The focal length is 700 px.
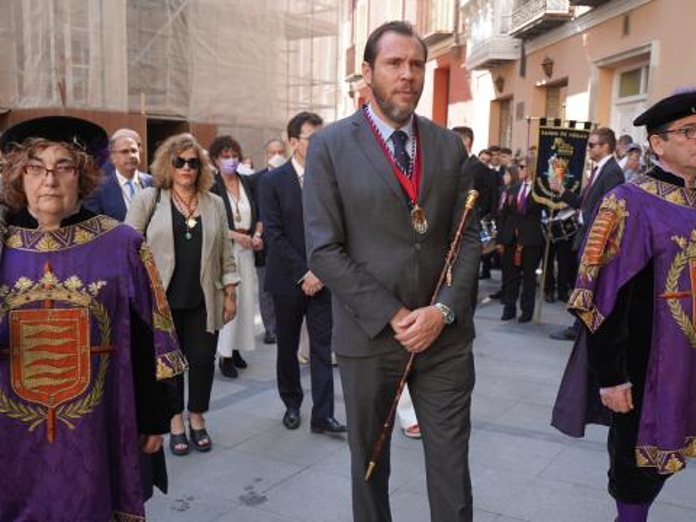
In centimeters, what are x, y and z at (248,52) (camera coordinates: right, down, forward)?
(-230, -483, 1631)

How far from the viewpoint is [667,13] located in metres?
10.5

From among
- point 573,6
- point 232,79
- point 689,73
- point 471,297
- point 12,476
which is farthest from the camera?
point 232,79

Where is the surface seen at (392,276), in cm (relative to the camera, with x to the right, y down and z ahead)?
(17, 6, 261)

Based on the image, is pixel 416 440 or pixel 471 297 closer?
pixel 471 297

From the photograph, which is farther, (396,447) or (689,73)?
(689,73)

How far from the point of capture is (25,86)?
13351 mm

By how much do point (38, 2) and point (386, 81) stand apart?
1271cm

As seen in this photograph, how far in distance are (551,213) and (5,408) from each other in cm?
725

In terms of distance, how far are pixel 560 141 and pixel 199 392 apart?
5623mm

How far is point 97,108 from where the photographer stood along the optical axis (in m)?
13.9

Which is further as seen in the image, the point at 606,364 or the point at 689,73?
the point at 689,73

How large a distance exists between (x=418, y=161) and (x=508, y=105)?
1668 cm

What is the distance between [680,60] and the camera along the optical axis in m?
10.1

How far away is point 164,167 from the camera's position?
428cm

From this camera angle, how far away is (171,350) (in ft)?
7.91

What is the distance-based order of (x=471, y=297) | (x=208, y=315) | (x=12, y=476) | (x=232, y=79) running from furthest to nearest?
(x=232, y=79), (x=208, y=315), (x=471, y=297), (x=12, y=476)

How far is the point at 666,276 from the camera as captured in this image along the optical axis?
2721mm

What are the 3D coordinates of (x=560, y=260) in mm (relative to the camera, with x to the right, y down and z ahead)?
(2861, -10, 9378)

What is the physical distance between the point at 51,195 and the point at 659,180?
2.30 meters

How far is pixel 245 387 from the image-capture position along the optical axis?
5.82 meters

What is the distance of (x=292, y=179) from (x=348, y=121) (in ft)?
6.81

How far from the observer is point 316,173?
2.66 meters
